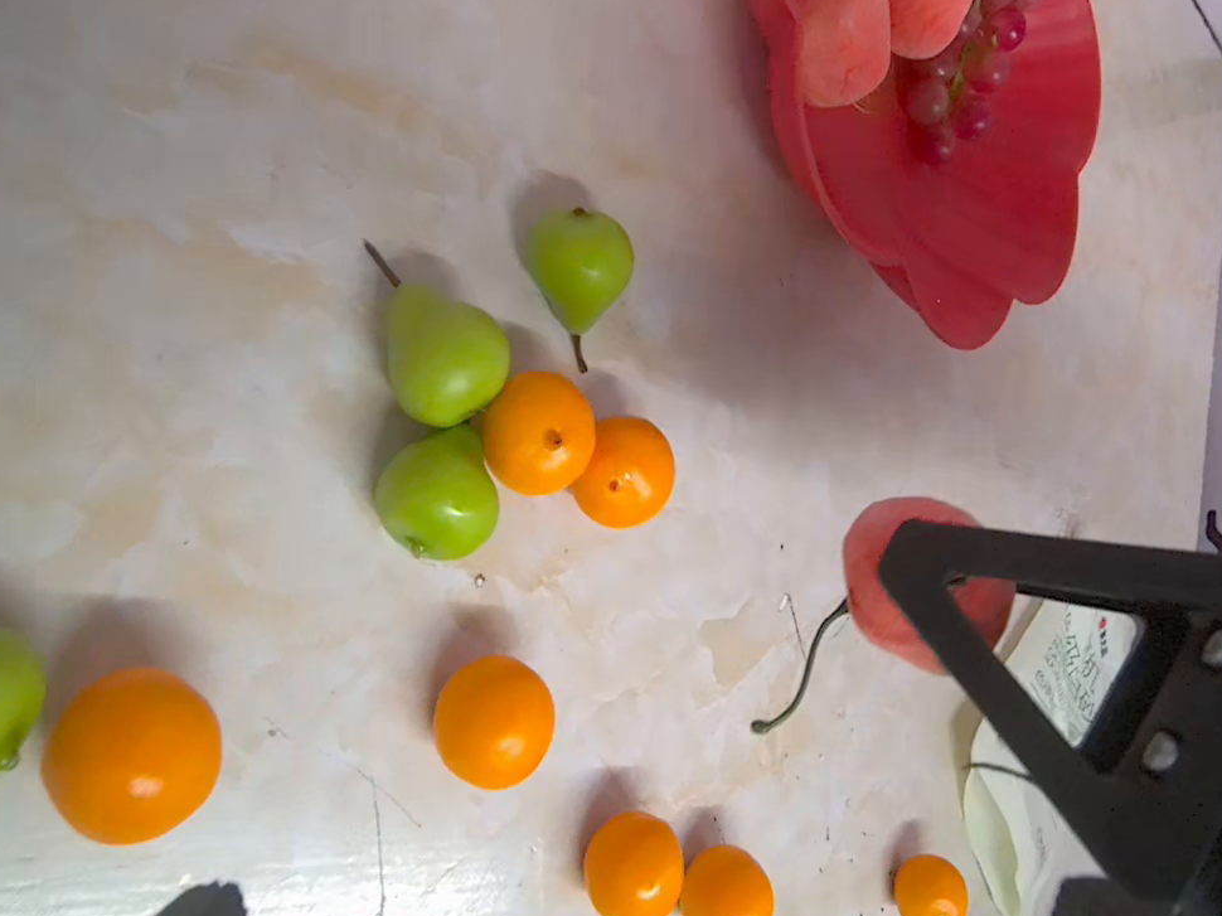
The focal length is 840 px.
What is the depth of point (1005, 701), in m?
0.172
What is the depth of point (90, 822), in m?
0.166
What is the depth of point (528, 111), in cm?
25.6
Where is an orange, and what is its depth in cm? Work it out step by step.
Position in the image: (137, 750)
Edge pixels: (75, 699), (189, 813)
Size in the image = √((189 − 75)² + (813 − 699)²) = 161 px
True size ≈ 3.1 cm
Depth = focal length × true size / size in the image = 840 × 3.1 / 161 = 16.2 cm
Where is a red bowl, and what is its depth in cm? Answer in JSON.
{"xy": [960, 229], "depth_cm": 38.9}
